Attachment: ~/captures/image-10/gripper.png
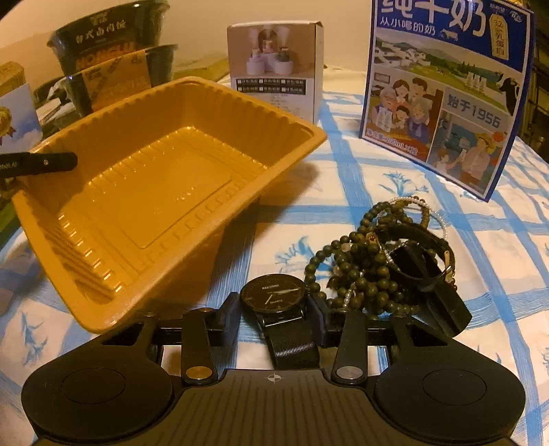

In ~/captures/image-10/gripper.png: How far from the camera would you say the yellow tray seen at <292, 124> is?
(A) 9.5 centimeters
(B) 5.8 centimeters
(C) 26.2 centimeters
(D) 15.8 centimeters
(C) 26.2 centimeters
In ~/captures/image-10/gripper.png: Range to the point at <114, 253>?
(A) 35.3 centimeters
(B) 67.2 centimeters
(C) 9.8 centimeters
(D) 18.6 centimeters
(D) 18.6 centimeters
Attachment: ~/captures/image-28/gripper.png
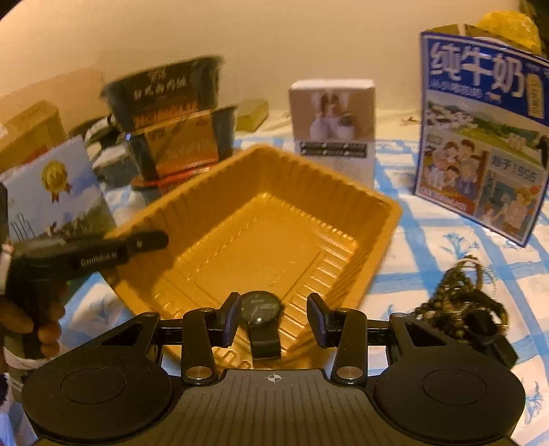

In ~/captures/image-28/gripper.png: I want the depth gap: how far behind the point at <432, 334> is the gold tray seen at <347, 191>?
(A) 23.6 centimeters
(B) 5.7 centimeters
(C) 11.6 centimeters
(A) 23.6 centimeters
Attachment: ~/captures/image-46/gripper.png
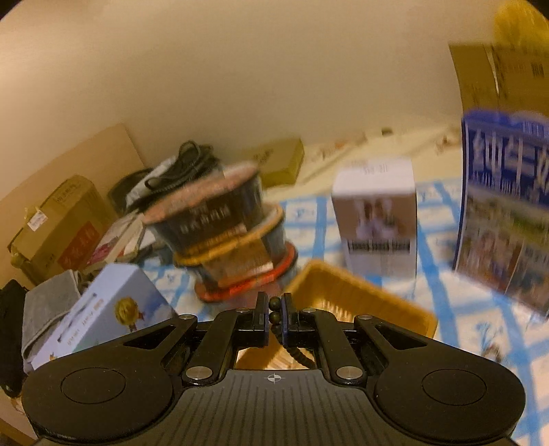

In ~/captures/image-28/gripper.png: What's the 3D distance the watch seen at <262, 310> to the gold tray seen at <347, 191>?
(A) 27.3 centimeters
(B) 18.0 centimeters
(B) 18.0 centimeters
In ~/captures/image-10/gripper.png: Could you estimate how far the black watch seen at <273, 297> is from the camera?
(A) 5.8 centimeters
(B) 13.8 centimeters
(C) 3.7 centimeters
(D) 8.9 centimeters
(B) 13.8 centimeters
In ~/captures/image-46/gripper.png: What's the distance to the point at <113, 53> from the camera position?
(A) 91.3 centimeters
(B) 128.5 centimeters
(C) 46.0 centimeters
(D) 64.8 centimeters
(A) 91.3 centimeters
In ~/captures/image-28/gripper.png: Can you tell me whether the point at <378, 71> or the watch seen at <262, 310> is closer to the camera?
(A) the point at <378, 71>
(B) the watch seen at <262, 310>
(B) the watch seen at <262, 310>
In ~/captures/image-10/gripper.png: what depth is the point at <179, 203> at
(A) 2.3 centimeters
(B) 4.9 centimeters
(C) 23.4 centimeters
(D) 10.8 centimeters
(C) 23.4 centimeters
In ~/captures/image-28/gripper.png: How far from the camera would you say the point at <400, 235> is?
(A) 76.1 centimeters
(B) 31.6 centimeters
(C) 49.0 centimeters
(B) 31.6 centimeters
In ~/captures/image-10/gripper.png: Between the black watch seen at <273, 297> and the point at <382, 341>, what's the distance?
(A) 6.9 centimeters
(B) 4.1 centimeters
(A) 6.9 centimeters
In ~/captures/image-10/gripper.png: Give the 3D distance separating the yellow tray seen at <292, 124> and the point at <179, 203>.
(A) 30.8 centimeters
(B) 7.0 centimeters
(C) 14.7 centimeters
(C) 14.7 centimeters
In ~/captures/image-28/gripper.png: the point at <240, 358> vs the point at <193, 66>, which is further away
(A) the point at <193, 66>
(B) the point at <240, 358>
(A) the point at <193, 66>
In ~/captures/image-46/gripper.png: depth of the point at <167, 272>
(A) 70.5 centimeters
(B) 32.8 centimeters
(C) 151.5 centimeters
(A) 70.5 centimeters
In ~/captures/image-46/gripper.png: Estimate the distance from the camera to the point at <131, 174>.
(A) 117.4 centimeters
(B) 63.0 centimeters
(A) 117.4 centimeters
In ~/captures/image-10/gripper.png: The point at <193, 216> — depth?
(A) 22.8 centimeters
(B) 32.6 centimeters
(A) 22.8 centimeters
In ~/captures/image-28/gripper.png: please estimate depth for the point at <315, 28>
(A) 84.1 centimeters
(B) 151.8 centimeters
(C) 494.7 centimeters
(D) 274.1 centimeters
(A) 84.1 centimeters
